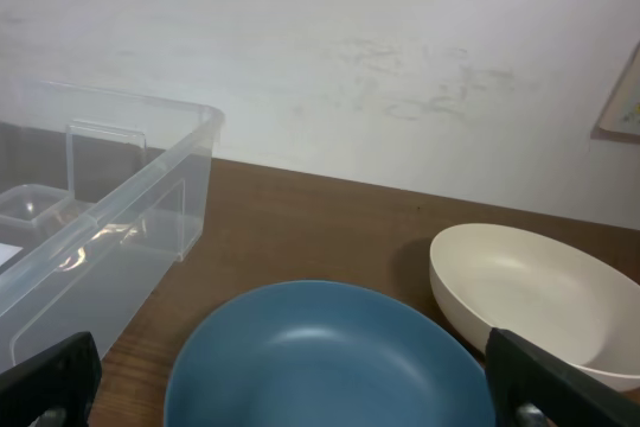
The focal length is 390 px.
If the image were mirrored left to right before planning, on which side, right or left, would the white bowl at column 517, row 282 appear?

Left.

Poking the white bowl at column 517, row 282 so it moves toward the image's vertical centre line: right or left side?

Right.

